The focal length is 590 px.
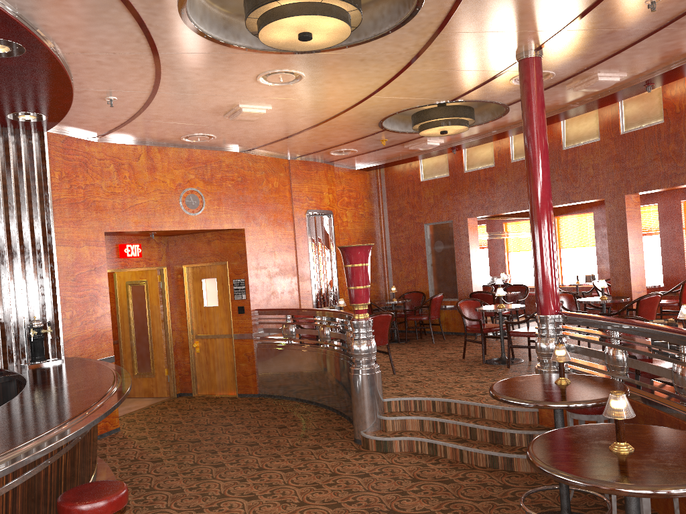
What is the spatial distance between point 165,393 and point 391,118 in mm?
5281

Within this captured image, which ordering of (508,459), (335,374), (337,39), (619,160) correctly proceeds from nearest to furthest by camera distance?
(337,39) → (508,459) → (335,374) → (619,160)

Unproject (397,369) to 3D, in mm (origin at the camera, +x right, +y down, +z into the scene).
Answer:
(718, 1367, 7810)

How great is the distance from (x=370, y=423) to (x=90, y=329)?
3492mm

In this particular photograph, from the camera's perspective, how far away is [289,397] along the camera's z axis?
27.1 feet

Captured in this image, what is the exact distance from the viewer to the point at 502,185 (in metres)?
9.68

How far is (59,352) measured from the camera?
652 centimetres

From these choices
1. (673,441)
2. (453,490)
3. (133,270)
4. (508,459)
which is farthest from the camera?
(133,270)

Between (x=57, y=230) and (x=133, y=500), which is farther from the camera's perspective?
(x=57, y=230)

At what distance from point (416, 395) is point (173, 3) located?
4319 millimetres

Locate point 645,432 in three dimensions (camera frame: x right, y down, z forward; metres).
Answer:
(1.41, 0.78, 2.77)

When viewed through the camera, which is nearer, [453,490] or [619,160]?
[453,490]

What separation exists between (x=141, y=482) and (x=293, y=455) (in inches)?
55.7

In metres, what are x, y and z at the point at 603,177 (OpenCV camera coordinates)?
(3.53, -1.19, 8.05)

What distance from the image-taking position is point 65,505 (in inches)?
118

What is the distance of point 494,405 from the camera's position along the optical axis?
562cm

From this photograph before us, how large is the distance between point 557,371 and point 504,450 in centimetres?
83

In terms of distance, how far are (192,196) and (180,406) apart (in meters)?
2.96

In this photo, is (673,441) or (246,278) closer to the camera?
(673,441)

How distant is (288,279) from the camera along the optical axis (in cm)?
929

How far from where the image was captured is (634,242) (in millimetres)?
7800

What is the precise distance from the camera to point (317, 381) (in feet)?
25.4

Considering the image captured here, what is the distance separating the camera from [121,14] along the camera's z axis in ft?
12.9
